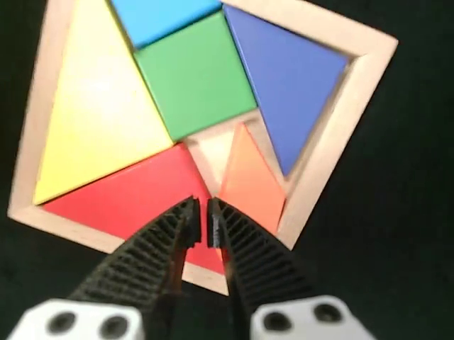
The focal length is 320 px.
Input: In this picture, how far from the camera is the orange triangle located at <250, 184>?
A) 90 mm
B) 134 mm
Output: B)
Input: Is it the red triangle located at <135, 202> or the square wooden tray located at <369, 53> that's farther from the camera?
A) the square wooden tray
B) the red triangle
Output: B)
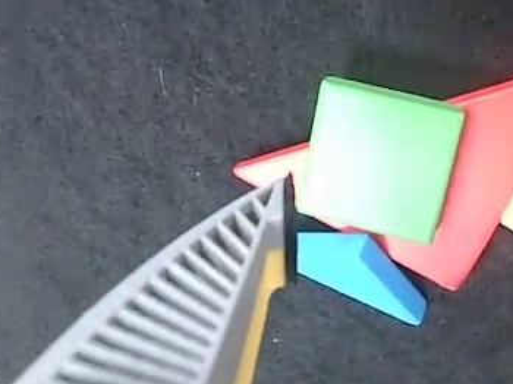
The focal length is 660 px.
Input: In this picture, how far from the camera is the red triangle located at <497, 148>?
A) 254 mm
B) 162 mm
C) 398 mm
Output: B)
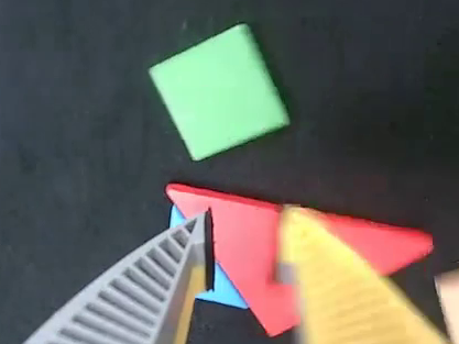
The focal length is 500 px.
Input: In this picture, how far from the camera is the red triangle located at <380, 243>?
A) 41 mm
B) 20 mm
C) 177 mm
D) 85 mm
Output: C)
